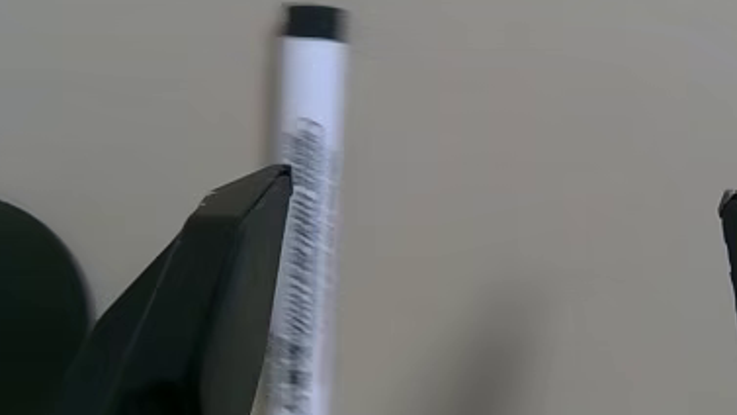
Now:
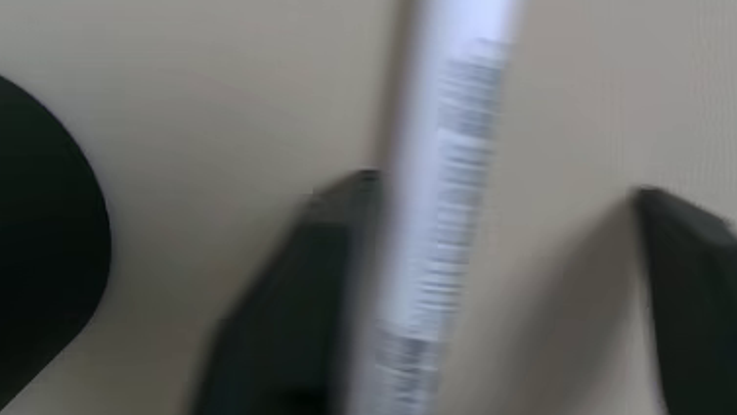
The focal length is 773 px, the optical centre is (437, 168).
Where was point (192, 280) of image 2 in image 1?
hidden
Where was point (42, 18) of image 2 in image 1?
[2, 155]
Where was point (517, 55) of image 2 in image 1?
[347, 131]
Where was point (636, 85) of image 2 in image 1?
[428, 139]
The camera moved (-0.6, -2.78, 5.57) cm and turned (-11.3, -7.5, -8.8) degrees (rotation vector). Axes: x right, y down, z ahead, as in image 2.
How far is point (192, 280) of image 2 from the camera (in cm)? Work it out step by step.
In image 1: hidden, so can't triangulate
Depth ≈ 14.4 cm
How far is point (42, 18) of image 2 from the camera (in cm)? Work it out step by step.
In image 1: (2, 155)
Lens distortion: small
Without the rotation = (2, 155) rotated by (11.3, 7.5, 8.8) degrees = (134, -52)
Parallax in x = 134 - 42 = 92 px
Pixels from centre = 134 - 437 = -303 px
Depth = (focal length × move right - pixels from centre × move ahead) / parallax = (773 × (-0.6) - (-303) × 5.57) / 92 = (-463.8 - (-1687.71)) / 92 = 1223.91 / 92 = 13.3 cm
